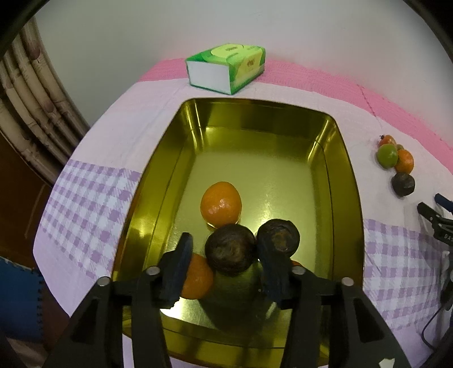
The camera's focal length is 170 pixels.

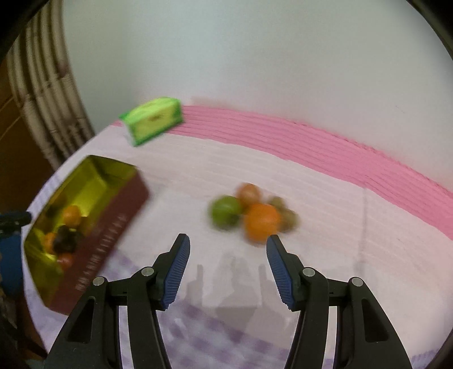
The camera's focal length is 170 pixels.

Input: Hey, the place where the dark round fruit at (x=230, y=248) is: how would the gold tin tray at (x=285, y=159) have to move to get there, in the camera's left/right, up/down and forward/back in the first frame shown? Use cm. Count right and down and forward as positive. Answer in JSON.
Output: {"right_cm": -6.4, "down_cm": 7.7, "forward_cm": -6.8}
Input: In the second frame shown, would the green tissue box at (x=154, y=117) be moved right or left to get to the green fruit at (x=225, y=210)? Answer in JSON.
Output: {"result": "right"}
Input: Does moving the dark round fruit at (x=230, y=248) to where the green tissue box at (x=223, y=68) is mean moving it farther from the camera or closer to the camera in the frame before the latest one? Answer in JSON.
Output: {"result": "farther"}
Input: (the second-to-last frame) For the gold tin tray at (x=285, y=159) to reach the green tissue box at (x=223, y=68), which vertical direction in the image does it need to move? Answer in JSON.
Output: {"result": "up"}
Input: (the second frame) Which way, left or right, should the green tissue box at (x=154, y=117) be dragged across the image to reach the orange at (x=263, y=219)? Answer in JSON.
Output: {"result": "right"}
